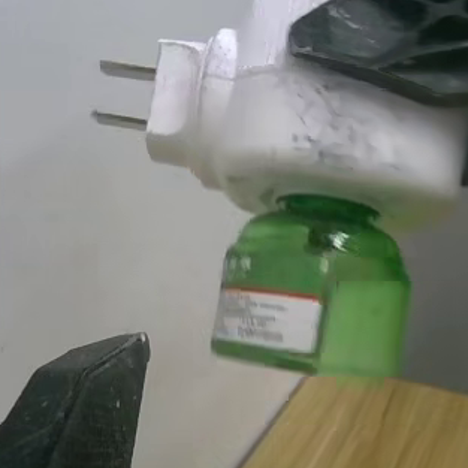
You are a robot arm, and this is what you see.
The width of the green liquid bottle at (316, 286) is 0.038m.
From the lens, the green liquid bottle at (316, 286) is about 0.109m away.
